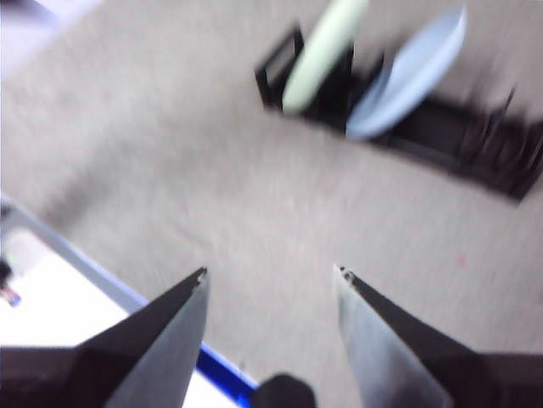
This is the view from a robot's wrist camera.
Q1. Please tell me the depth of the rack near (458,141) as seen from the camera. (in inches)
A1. 21.1 in

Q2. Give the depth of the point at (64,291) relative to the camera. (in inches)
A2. 21.3 in

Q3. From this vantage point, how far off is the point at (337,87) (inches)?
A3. 23.9 in

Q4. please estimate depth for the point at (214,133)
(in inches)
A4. 24.6 in

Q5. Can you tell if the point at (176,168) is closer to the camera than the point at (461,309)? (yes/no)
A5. no

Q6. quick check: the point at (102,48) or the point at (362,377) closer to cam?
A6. the point at (362,377)

